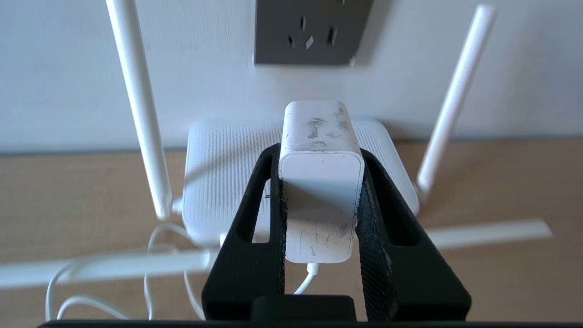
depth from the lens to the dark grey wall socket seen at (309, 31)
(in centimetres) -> ~24.1 cm
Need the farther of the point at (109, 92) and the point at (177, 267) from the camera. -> the point at (109, 92)
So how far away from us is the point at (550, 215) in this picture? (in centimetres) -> ~29.4 cm
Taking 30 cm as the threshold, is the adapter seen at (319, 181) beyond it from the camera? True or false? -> false
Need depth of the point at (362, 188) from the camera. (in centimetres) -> ~10.6 cm
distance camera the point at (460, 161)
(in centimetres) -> ~33.1 cm
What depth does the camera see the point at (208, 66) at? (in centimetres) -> ~26.0 cm
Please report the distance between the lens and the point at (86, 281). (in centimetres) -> ~23.3 cm
